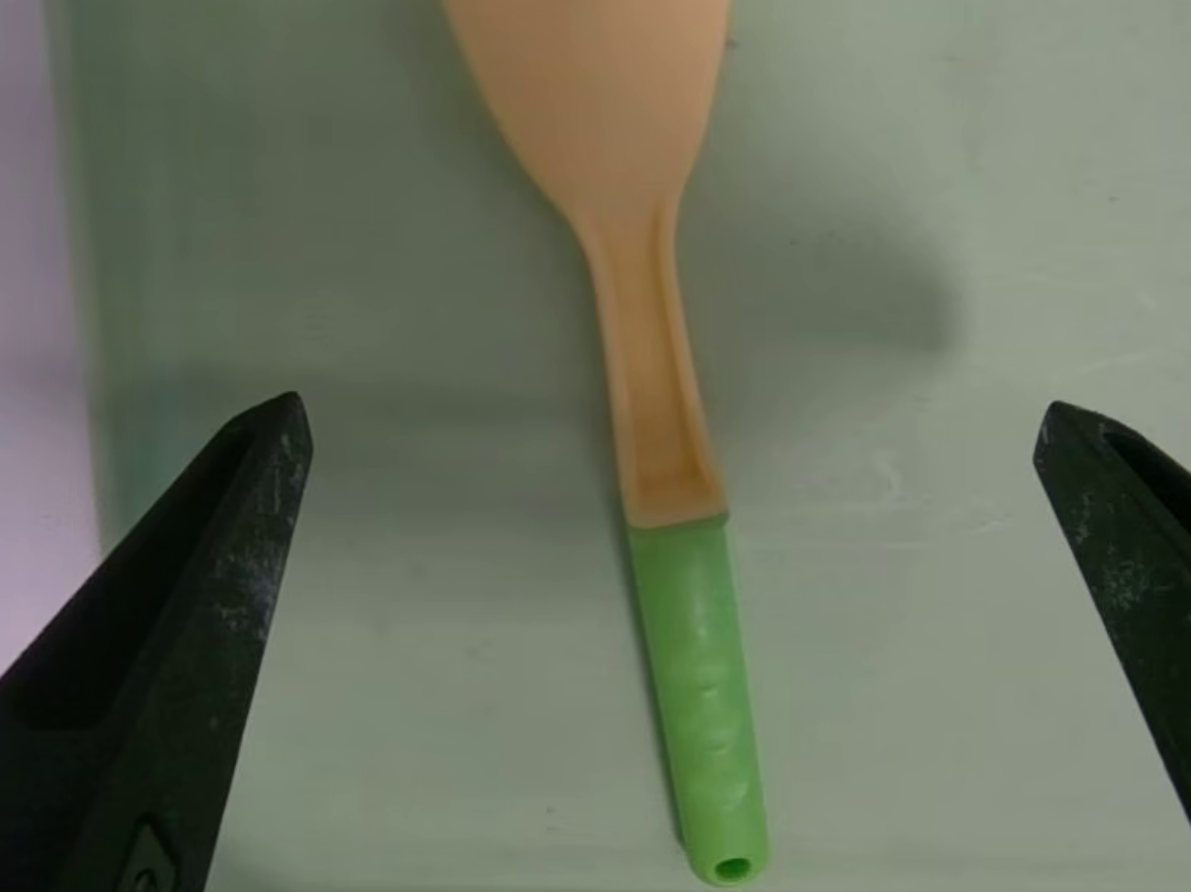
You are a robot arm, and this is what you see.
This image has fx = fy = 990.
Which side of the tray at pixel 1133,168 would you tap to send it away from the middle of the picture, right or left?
left
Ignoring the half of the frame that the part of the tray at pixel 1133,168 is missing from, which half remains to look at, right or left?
right
